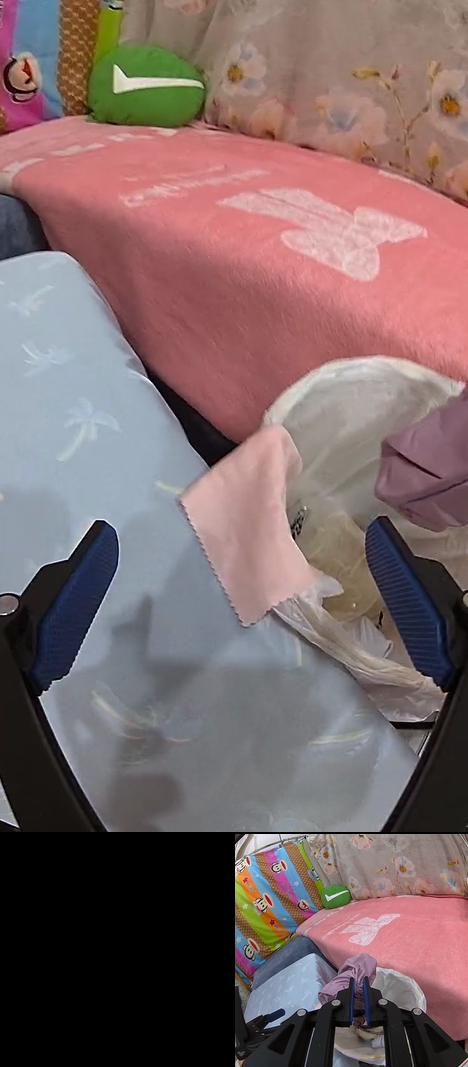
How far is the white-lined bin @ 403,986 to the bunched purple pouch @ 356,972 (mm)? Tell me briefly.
Close to 197 millimeters.
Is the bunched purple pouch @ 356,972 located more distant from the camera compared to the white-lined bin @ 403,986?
No.
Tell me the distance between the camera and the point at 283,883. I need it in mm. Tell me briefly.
Its depth is about 821 millimeters.
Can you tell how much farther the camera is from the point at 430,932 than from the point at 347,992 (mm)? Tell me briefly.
210 millimeters more distance.
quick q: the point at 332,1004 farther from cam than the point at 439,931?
No.
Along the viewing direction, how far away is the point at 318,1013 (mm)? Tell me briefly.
65 millimeters from the camera.
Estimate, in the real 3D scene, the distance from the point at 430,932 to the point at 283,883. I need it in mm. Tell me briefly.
About 1272 millimeters, straight-line.
